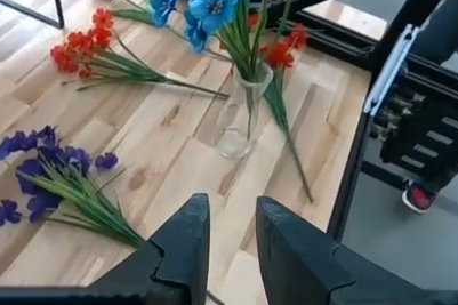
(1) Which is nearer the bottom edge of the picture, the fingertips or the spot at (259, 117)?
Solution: the fingertips
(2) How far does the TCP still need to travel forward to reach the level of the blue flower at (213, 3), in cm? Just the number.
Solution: 24.9
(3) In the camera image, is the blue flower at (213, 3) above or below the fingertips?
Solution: above
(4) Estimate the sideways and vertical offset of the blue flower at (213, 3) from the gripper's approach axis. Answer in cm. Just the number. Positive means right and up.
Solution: -0.3, 6.6
